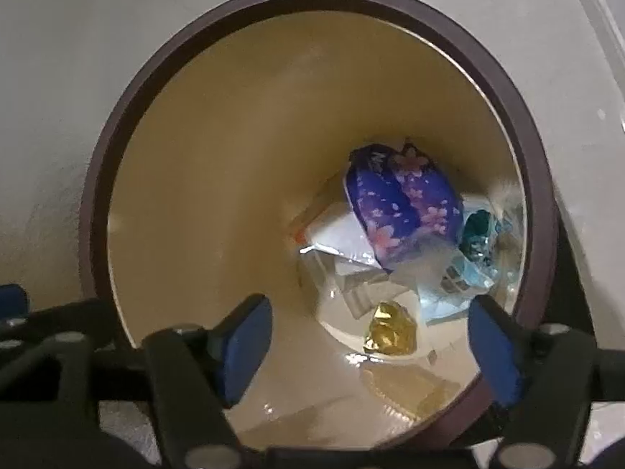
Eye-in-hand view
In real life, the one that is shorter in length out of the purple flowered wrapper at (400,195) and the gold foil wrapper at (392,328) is the gold foil wrapper.
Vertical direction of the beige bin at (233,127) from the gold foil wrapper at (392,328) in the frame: up
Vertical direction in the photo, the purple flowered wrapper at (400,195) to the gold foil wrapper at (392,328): down.
